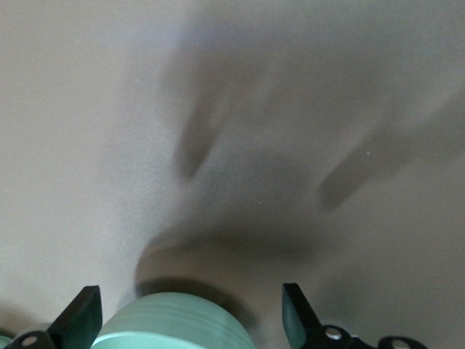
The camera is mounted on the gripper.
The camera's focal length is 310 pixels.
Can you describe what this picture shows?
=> Two black gripper fingers sit on either side of a rounded, pale green object at the bottom edge, against a plain greyish surface with blurry shadows.
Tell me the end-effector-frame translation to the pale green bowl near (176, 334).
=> left 1.0cm, down 2.7cm, forward 0.1cm
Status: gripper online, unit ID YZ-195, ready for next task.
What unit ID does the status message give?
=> The unit ID is YZ-195.
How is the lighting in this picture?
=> The lighting is dim and uneven, with soft shadows falling across the surface.
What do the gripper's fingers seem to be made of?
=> They seem to be made of black plastic, with metal screws or pins in them.
